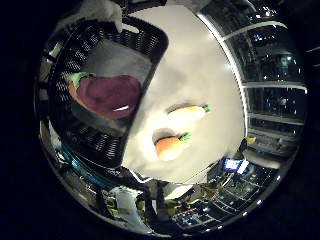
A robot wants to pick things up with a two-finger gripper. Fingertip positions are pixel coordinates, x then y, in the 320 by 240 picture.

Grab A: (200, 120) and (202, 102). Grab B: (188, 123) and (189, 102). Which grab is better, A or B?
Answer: B

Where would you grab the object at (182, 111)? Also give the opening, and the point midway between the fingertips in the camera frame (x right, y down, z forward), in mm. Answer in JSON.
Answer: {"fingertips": [[186, 104], [187, 122]], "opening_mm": 80, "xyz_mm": [73, 58, 307]}

